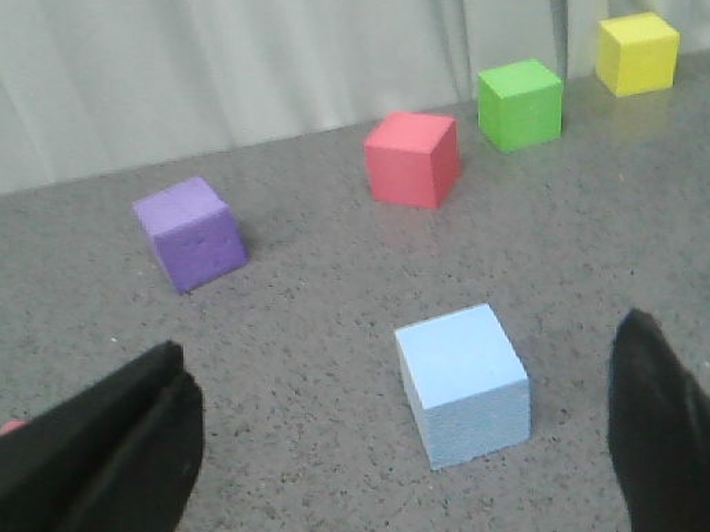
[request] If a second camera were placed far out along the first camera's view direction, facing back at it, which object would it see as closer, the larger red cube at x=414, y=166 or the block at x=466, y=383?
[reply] The larger red cube
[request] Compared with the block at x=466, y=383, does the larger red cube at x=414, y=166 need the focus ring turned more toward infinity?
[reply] Yes
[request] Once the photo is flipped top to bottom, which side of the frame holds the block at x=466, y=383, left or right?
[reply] Right
